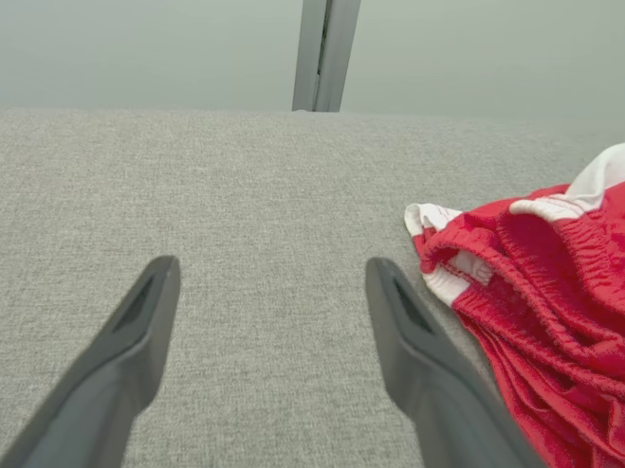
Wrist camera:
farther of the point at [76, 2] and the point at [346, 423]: The point at [76, 2].
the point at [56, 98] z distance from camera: 59 cm.
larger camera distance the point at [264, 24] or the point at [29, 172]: The point at [264, 24].
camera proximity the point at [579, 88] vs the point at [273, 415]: The point at [273, 415].
